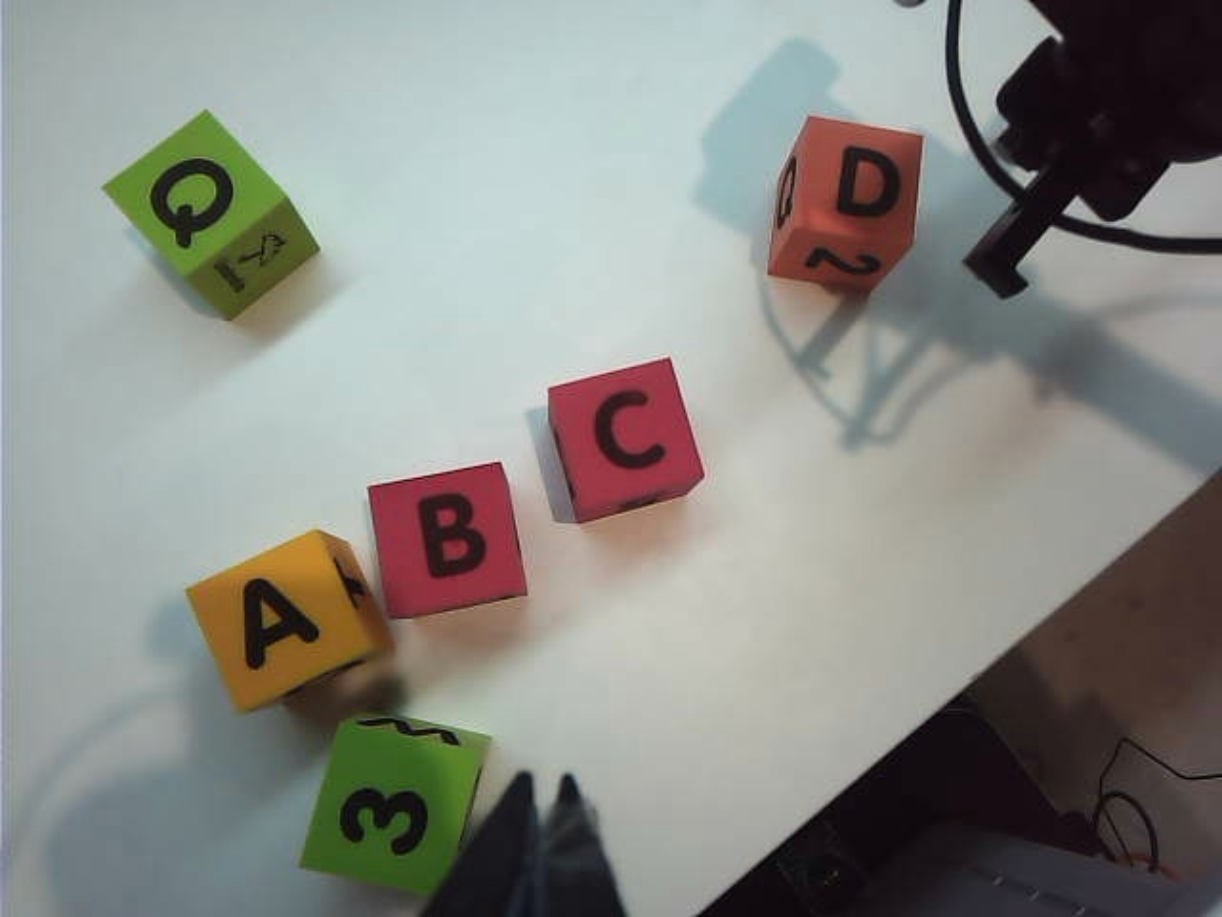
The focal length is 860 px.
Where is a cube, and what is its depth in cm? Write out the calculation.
Pixel: (625, 444)
Endpoints: (606, 374), (642, 505)
Size in pixels = √((642 − 606)² + (505 − 374)²) = 136 px
Physical size ≈ 5.4 cm
Depth = focal length × physical size / size in pixels = 860 × 5.4 / 136 = 34.1 cm
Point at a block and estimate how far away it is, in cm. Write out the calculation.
Pixel: (197, 195)
Endpoints: (164, 259), (263, 172)
Size in pixels = √((263 − 164)² + (259 − 172)²) = 132 px
Physical size ≈ 5.1 cm
Depth = focal length × physical size / size in pixels = 860 × 5.1 / 132 = 33.2 cm
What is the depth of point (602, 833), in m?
0.357
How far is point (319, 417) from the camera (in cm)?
38.0
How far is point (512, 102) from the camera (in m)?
0.414
